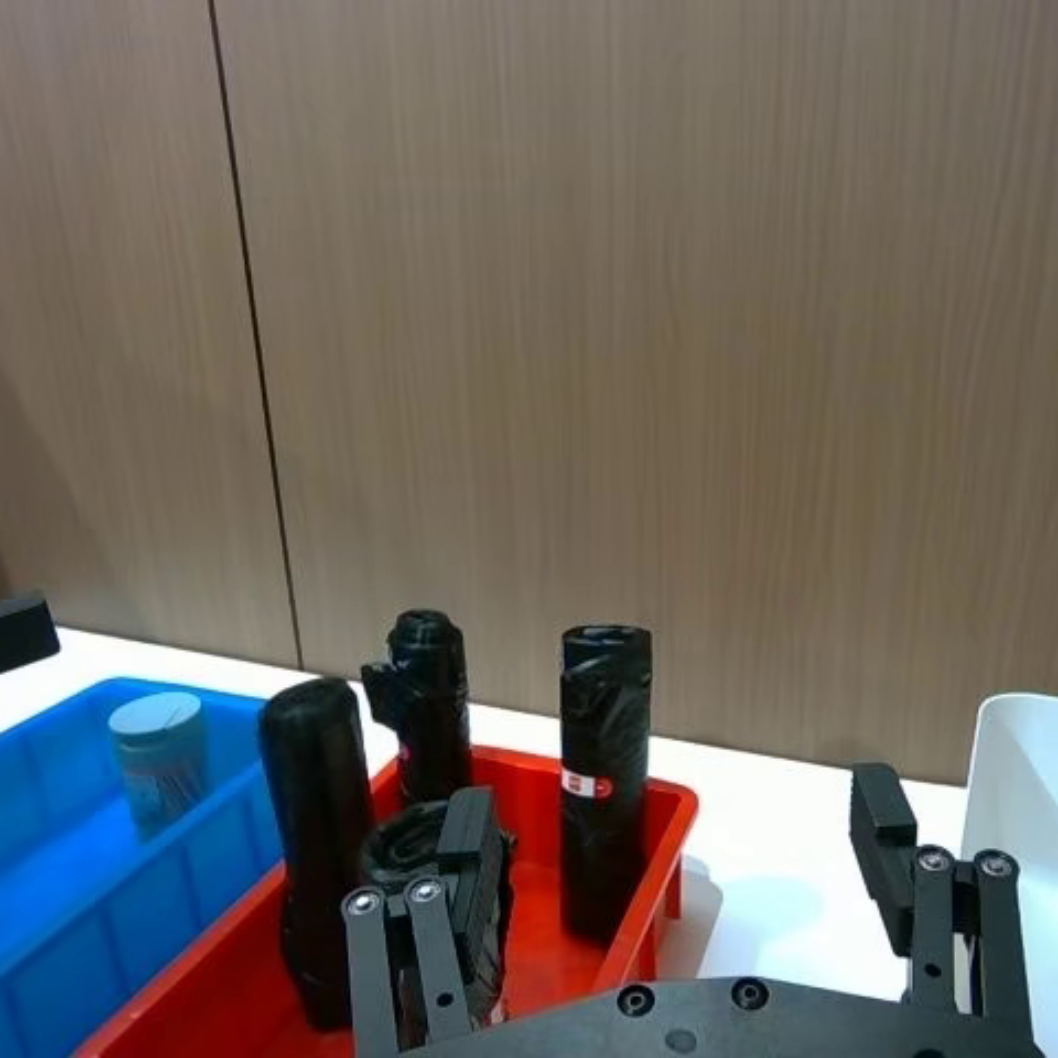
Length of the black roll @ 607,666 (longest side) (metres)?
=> It's about 0.167 m long.
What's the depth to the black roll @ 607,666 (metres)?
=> Depth: 0.418 m.
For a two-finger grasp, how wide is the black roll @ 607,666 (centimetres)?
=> About 4.0 cm across.
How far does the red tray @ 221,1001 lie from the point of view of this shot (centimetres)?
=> Around 36.3 cm.
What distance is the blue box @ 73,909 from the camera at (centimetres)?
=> Looks like 37.8 cm.
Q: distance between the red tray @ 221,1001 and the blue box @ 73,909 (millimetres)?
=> Just about 81 mm.
